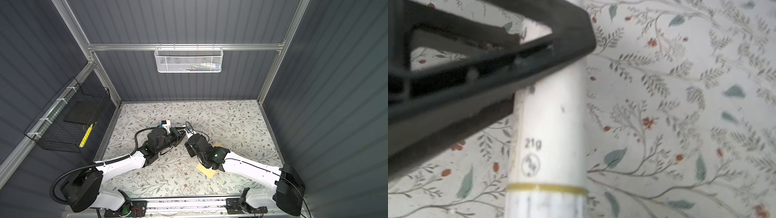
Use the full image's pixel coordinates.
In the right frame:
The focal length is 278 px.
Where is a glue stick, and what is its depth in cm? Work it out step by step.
Location: (548, 135)
Opposite edges: (511, 157), (585, 158)
Size in the image = sqrt((585 - 511)^2 + (158 - 157)^2) = 74 px
Physical size ≈ 2.2 cm
Depth = focal length * physical size / size in the image = 278 * 2.2 / 74 = 8.3 cm
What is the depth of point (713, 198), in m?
0.291
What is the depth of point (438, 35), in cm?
10.9
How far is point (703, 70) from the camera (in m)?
0.369
